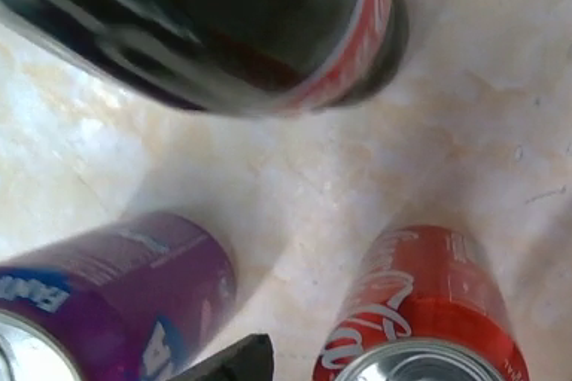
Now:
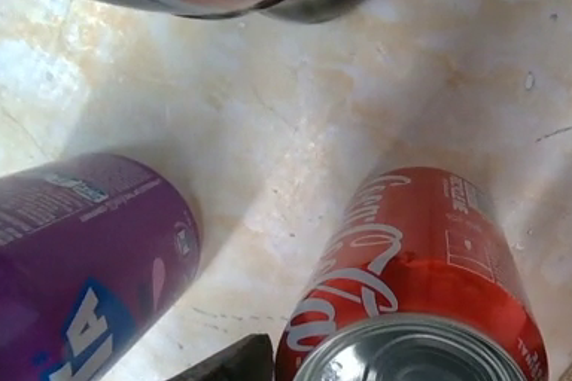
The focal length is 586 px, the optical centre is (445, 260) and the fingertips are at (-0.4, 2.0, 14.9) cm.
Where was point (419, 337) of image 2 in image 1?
[427, 356]
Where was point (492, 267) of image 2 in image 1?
[485, 305]
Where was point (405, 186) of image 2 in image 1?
[415, 240]
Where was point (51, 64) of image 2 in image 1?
[120, 140]
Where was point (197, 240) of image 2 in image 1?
[234, 286]
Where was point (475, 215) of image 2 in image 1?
[472, 264]
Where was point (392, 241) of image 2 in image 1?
[405, 284]
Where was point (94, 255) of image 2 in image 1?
[161, 295]
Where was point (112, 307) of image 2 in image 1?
[173, 338]
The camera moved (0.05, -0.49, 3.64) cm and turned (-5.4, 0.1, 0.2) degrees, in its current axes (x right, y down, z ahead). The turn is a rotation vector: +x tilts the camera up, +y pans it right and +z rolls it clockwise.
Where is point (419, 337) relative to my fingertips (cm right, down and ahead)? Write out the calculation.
In image 1: (427, 356)
Lens distortion: small
With the camera's turn undone = (427, 356) rotated by (5.4, -0.1, -0.2) degrees = (426, 300)
Parallax in y = 300 − 337 = -37 px
Pixels from centre = 300 − 260 = 40 px
Depth = (focal length × move down − pixels from centre × move ahead) ÷ parallax = (586 × (-0.49) − 40 × 3.64) ÷ (-37) = (-287.14 − 145.6) ÷ (-37) = -432.74 ÷ (-37) = 11.7 cm
Right of the camera = (x − centre x) × depth ÷ focal length = (419 − 445) × 11.7 ÷ 586 = -0.5 cm
Down from the camera = (y − centre y) × depth ÷ focal length = (337 − 260) × 11.7 ÷ 586 = 1.5 cm
From the fingertips = (right, down, depth) − fingertips = (-0.5, 1.5, 11.7) − (-0.4, 2.0, 14.9) = (-0.1, -0.5, -3.2) cm
Between the fingers? no
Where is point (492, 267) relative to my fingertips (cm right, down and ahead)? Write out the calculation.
In image 1: (485, 305)
Lens distortion: small
With the camera's turn undone = (485, 305) rotated by (5.4, -0.1, -0.2) degrees = (484, 250)
Parallax in y = 250 − 267 = -17 px
Pixels from centre = 250 − 260 = -10 px
Depth = (focal length × move down − pixels from centre × move ahead) ÷ parallax = (586 × (-0.49) − (-10) × 3.64) ÷ (-17) = (-287.14 − (-36.4)) ÷ (-17) = -250.74 ÷ (-17) = 14.7 cm
Right of the camera = (x − centre x) × depth ÷ focal length = (492 − 445) × 14.7 ÷ 586 = 1.2 cm
Down from the camera = (y − centre y) × depth ÷ focal length = (267 − 260) × 14.7 ÷ 586 = 0.2 cm
From the fingertips = (right, down, depth) − fingertips = (1.2, 0.2, 14.7) − (-0.4, 2.0, 14.9) = (1.6, -1.8, -0.2) cm
Between the fingers? maybe
